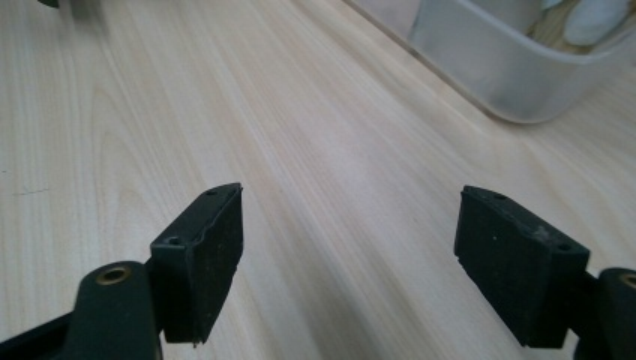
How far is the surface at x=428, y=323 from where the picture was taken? 128 mm
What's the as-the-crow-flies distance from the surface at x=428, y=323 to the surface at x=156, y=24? 260 mm
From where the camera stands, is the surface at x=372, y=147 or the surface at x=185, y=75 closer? the surface at x=372, y=147
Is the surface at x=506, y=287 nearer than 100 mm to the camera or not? yes
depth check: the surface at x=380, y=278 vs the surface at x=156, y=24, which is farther the surface at x=156, y=24
